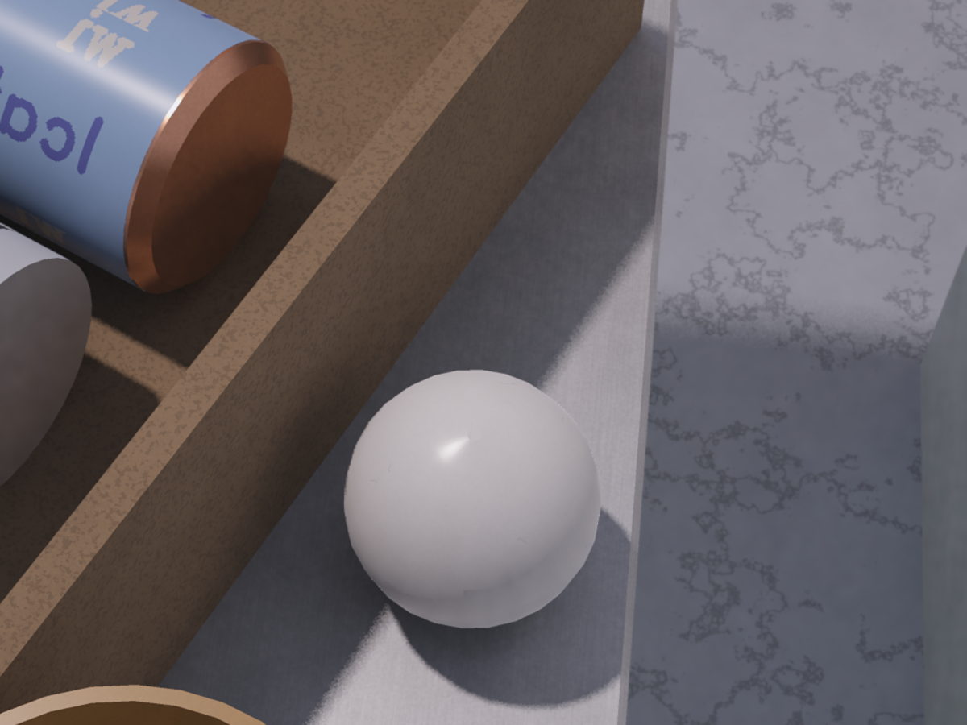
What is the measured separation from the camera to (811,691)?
53.69 inches

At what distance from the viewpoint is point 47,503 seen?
472 mm

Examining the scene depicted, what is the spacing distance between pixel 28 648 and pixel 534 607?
0.11 metres

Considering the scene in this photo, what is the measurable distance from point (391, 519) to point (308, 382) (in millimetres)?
42

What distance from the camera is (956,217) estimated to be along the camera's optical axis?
5.168 feet

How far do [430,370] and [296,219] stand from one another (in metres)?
0.06

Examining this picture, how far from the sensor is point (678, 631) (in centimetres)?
138.5

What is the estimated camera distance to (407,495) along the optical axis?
0.42 meters

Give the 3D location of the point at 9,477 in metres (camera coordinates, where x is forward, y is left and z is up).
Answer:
(0.474, 0.111, -0.027)

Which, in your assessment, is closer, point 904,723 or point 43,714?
point 43,714

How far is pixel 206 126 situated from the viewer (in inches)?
18.14

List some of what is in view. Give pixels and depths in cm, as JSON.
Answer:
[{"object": "ball", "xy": [472, 499], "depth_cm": 41.7}]

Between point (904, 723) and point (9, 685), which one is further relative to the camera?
point (904, 723)

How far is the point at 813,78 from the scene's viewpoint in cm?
164.6

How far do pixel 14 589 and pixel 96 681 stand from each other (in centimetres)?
4.3

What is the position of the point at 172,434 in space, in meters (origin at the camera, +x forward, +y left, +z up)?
(0.400, 0.062, -0.014)

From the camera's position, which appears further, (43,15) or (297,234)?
(43,15)

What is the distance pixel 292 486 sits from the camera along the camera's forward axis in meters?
0.47
